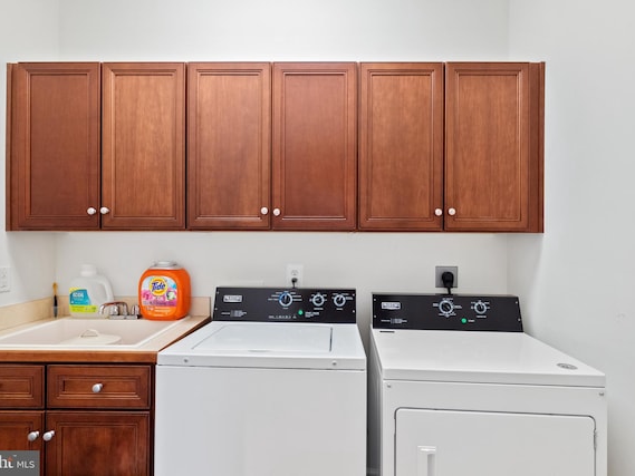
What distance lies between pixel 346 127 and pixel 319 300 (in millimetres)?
845

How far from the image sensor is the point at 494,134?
5.54 ft

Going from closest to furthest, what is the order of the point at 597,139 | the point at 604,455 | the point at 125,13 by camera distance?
1. the point at 604,455
2. the point at 597,139
3. the point at 125,13

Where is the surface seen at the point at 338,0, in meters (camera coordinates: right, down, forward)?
(0.11, -1.26, 2.01)

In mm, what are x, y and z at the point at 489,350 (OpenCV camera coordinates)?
(668, 438, 1466)

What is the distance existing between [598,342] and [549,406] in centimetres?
35

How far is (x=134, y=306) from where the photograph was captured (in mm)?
2012

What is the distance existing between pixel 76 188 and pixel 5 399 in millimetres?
896

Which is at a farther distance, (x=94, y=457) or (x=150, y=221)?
(x=150, y=221)

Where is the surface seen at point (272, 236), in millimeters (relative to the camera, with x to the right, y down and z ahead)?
(-242, -6, 2048)

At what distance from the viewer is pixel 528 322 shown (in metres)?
1.82

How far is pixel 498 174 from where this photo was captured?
169cm

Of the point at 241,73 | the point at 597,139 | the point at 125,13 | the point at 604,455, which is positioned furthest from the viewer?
the point at 125,13

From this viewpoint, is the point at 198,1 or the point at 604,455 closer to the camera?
the point at 604,455

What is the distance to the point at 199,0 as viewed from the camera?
2.03m

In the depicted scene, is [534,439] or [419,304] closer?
[534,439]

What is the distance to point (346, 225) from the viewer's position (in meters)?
1.72

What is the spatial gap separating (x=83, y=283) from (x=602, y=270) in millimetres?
2342

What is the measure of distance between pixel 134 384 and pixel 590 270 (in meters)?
1.72

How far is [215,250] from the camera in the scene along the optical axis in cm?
206

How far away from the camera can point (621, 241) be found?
1.23 metres

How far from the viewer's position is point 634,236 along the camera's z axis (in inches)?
46.3

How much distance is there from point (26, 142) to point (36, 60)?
481mm
